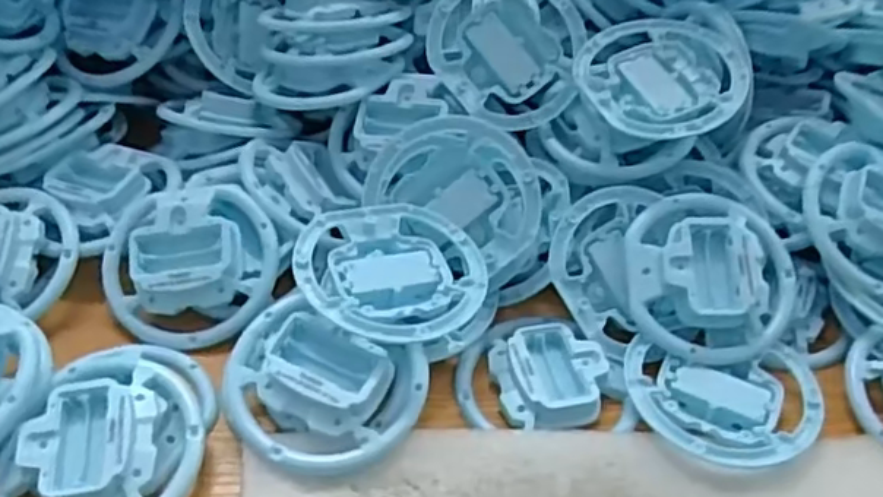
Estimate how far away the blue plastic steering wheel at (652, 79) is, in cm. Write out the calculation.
Edges: (573, 79), (753, 79)
Real size ~ 11.4 cm
Size in pixels = 753 - 573 = 180 px
Focal length ~ 840 px
Distance = focal length * real size / size in pixels = 840 * 11.4 / 180 = 53.2 cm
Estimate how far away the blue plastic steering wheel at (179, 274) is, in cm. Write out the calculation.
Edges: (101, 267), (279, 267)
Real size ~ 10.8 cm
Size in pixels = 279 - 101 = 178 px
Distance = focal length * real size / size in pixels = 840 * 10.8 / 178 = 51.0 cm
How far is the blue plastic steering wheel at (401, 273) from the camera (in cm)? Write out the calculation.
Edges: (292, 273), (488, 273)
Real size ~ 11.0 cm
Size in pixels = 488 - 292 = 196 px
Distance = focal length * real size / size in pixels = 840 * 11.0 / 196 = 47.1 cm
